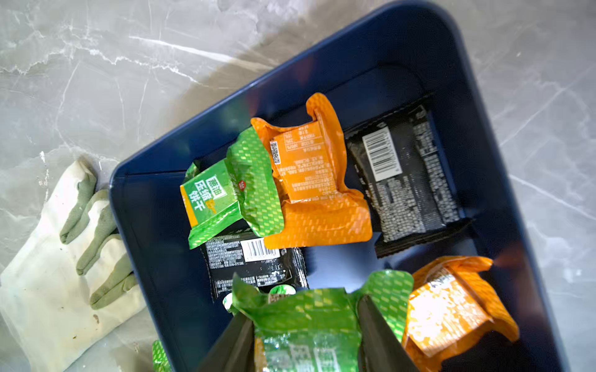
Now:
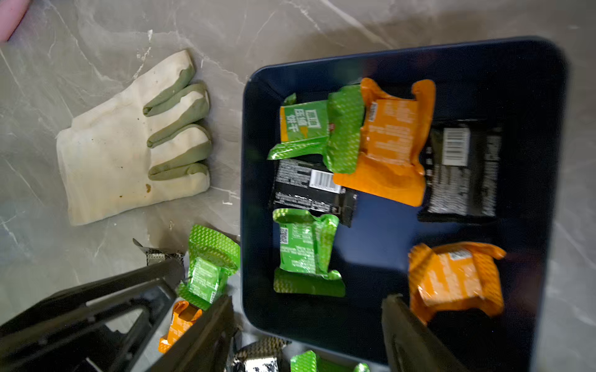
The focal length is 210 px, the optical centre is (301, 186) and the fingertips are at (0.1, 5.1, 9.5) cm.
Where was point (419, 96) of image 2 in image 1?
[318, 114]
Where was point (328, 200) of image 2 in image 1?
[272, 269]
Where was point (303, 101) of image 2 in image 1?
[205, 167]
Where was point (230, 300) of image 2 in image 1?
out of view
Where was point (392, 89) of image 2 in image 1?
[291, 114]
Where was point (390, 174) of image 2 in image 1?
[325, 212]
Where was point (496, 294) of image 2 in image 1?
[503, 314]
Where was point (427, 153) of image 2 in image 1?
[357, 172]
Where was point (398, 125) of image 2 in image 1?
[307, 156]
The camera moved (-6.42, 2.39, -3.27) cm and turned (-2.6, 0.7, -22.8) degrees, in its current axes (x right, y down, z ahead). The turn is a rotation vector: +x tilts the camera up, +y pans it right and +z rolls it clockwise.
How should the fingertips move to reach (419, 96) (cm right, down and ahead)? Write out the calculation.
In image 1: (318, 114)
Lens distortion: small
Corrected for the turn = (318, 114) rotated by (2.6, -0.7, 22.8) degrees = (345, 116)
Parallax in x = 345 − 419 = -74 px
Pixels from centre = 345 − 301 = 44 px
Depth = (focal length × move right − pixels from centre × move ahead) ÷ parallax = (210 × (-6.42) − 44 × (-3.27)) ÷ (-74) = (-1348.2 − (-143.88)) ÷ (-74) = -1204.32 ÷ (-74) = 16.3 cm
Right of the camera ≈ 9.2 cm
Down from the camera ≈ -6.6 cm
From the fingertips = (right, down, depth) − fingertips = (9.2, -6.6, 16.3) − (0.1, 5.1, 9.5) = (9.1, -11.7, 6.8) cm
Between the fingers? no
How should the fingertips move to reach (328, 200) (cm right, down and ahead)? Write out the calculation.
In image 1: (272, 269)
Lens distortion: small
Corrected for the turn = (272, 269) rotated by (2.6, -0.7, 22.8) degrees = (242, 241)
Parallax in x = 242 − 328 = -86 px
Pixels from centre = 242 − 301 = -59 px
Depth = (focal length × move right − pixels from centre × move ahead) ÷ parallax = (210 × (-6.42) − (-59) × (-3.27)) ÷ (-86) = (-1348.2 − 192.93) ÷ (-86) = -1541.13 ÷ (-86) = 17.9 cm
Right of the camera = (x − centre x) × depth ÷ focal length = (328 − 301) × 17.9 ÷ 210 = 2.3 cm
Down from the camera = (y − centre y) × depth ÷ focal length = (200 − 186) × 17.9 ÷ 210 = 1.2 cm
From the fingertips = (right, down, depth) − fingertips = (2.3, 1.2, 17.9) − (0.1, 5.1, 9.5) = (2.2, -3.9, 8.4) cm
Between the fingers? no
